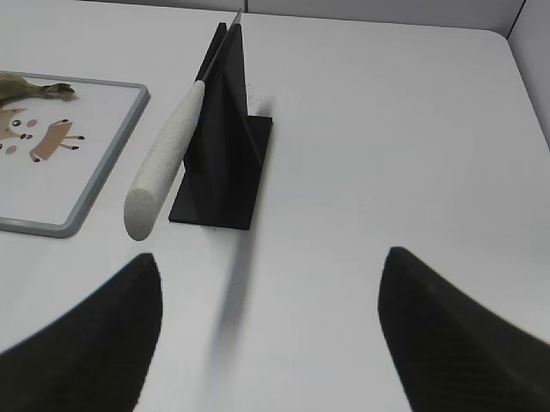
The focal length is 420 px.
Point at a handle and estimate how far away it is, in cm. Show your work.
Pixel: (165, 158)
Edge pixels: (149, 152), (179, 165)
Span in pixels = √((179 − 149)² + (165 − 152)²) = 33 px
Physical span ≈ 2.0 cm
Distance from the camera = focal length × physical span / span in pixels = 420 × 2.0 / 33 = 25.5 cm
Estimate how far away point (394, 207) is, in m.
0.410
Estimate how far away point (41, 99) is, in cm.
50.3
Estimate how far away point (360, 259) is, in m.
0.373
